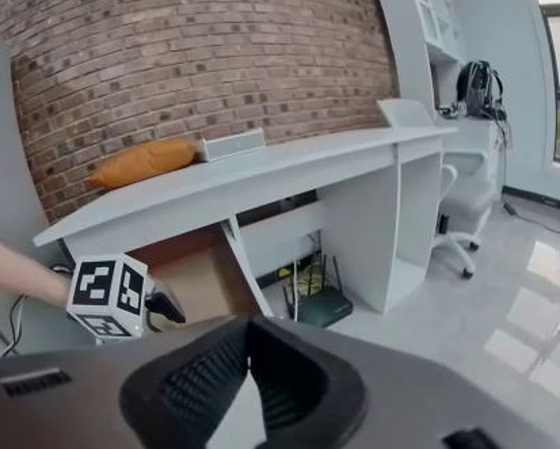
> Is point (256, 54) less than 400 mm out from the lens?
No.
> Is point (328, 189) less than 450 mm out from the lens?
No.
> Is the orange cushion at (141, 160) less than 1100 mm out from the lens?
Yes.
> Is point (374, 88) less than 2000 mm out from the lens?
Yes.
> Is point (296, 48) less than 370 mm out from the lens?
No.
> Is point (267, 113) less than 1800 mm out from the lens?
Yes.
